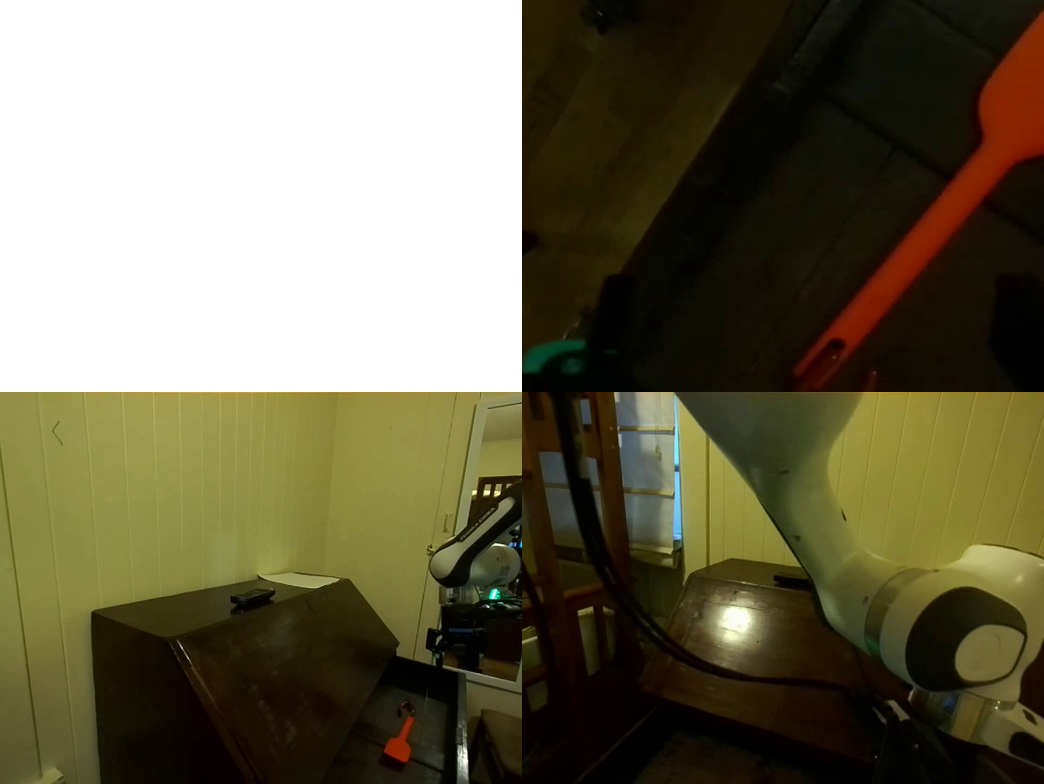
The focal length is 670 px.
**Question:** What is the Euclidean distance between the spot at column 549, row 51 and the spot at column 751, row 275?
[A] 87 cm
[B] 177 cm
[C] 358 cm
**Answer:** A

**Question:** what depth is the orange-red spatula at column 973, row 186 at
[A] 82 cm
[B] 39 cm
[C] 173 cm
**Answer:** B

**Question:** Out of the spot at column 549, row 51 and the spot at column 976, row 44, which one is the farther away?
[A] the spot at column 549, row 51
[B] the spot at column 976, row 44
**Answer:** A

**Question:** i need the depth for the spot at column 751, row 275
[A] 8 cm
[B] 13 cm
[C] 39 cm
[D] 23 cm
**Answer:** C

**Question:** Would the spot at column 1001, row 259 be more than 50 cm from the camera in this shot?
[A] No
[B] Yes
**Answer:** A

**Question:** Which is nearer to the camera, would you say: the spot at column 727, row 144 or the spot at column 544, row 25?
[A] the spot at column 544, row 25
[B] the spot at column 727, row 144
**Answer:** B

**Question:** how far away is the spot at column 991, row 36 from the camera in this shot
[A] 39 cm
[B] 20 cm
[C] 73 cm
**Answer:** A

